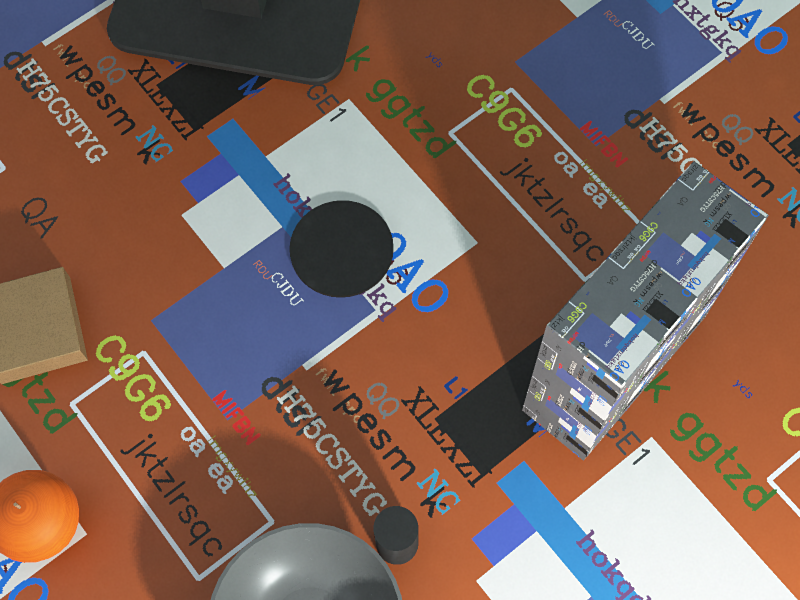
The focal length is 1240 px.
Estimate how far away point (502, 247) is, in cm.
105.6
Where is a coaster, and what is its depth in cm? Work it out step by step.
Location: (341, 248)
Edge pixels: (290, 255), (392, 242)
Apparent size = √((392 − 290)² + (255 − 242)²) = 103 px
True size ≈ 8.7 cm
Distance = focal length × true size ÷ apparent size = 1240 × 8.7 ÷ 103 = 104.7 cm
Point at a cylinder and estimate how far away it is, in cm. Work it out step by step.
Location: (396, 535)
Edge pixels: (374, 535), (417, 535)
Apparent size = 417 − 374 = 43 px
True size ≈ 3.1 cm
Distance = focal length × true size ÷ apparent size = 1240 × 3.1 ÷ 43 = 89.4 cm
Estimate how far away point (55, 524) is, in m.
0.921
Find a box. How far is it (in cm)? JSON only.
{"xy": [639, 308], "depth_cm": 81.9}
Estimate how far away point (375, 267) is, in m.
1.046
